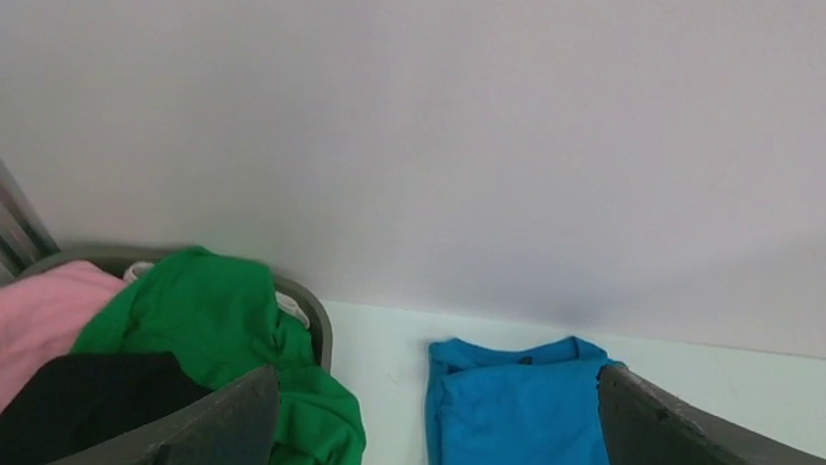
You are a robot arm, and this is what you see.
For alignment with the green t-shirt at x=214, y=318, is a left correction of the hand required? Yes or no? Yes
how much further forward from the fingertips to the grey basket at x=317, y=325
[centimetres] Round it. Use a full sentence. Projected onto the approach axis, the distance from the fingertips to the grey basket at x=317, y=325 comes to 22 centimeters.
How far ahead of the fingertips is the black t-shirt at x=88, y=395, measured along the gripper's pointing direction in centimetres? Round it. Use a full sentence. The along-axis distance from the fingertips to the black t-shirt at x=88, y=395 works out to 9 centimeters.
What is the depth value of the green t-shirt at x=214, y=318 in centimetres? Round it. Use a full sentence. From the viewpoint of this photo, the green t-shirt at x=214, y=318 is 46 centimeters away.
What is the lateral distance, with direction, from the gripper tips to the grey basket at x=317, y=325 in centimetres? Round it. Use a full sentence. Seen from the wrist camera, the grey basket at x=317, y=325 is offset from the fingertips by 11 centimeters left.
